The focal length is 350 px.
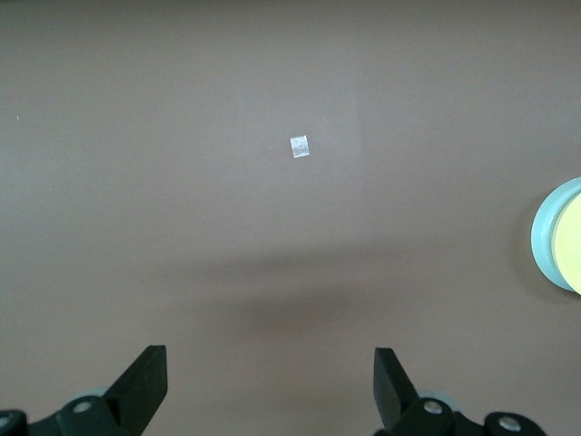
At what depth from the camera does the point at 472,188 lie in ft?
1.728

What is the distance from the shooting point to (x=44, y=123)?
523 mm

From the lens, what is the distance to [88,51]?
1.680 ft

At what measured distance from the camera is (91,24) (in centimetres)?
50.9

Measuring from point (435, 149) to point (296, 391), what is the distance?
1.421ft

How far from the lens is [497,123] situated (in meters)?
0.516

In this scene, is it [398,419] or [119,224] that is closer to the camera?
[398,419]

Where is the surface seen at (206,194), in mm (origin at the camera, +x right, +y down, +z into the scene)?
(-131, -41, 531)

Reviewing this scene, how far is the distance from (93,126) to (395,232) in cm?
48.2

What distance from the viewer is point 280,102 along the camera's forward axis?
516mm

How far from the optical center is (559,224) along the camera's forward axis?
1.610 feet

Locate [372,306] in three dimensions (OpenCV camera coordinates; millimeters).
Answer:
(123, 131, 546)

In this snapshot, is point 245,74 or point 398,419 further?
point 245,74

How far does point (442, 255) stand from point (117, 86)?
0.550 meters

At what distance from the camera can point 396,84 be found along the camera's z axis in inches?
20.15

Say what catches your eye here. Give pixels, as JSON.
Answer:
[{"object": "yellow plate", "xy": [572, 245]}]

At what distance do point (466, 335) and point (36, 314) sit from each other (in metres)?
0.680

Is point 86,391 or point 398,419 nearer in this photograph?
point 398,419
